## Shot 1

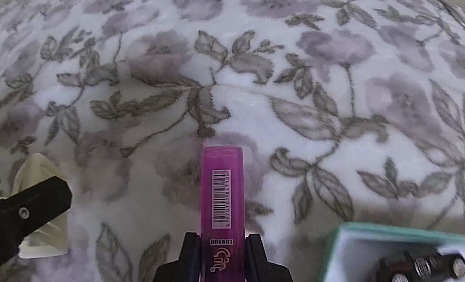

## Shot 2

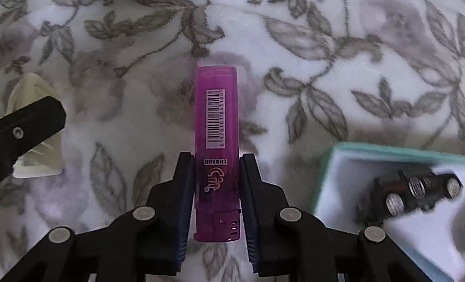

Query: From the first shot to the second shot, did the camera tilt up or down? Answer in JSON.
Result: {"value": "down"}
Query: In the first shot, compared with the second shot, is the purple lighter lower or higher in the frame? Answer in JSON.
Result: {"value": "lower"}
